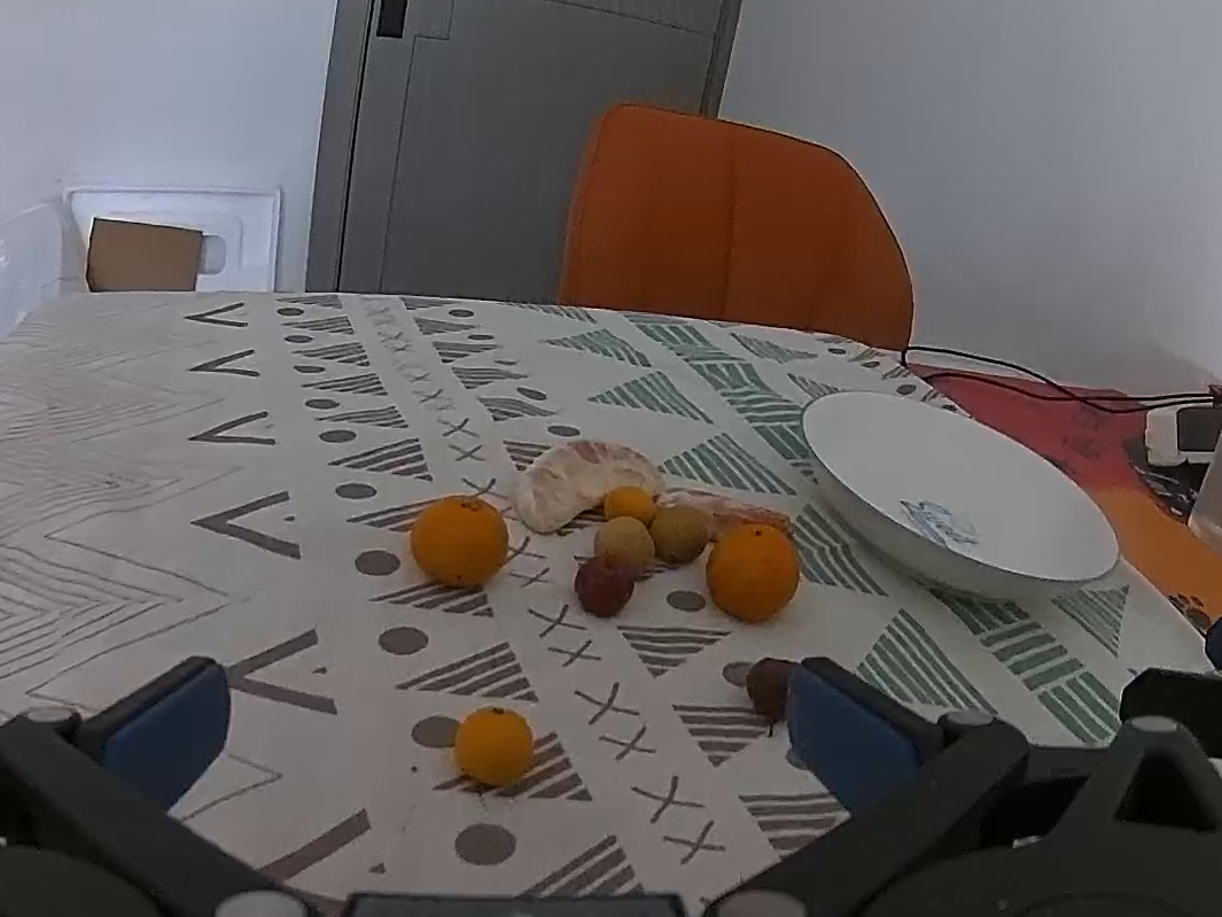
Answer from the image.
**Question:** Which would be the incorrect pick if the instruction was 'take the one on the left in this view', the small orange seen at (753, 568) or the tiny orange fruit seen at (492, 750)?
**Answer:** the small orange

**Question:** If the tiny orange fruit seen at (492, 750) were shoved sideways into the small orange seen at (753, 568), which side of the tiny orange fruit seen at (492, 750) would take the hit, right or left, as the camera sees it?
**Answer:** right

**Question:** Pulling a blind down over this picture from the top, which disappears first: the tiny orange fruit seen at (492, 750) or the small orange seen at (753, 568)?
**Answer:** the small orange

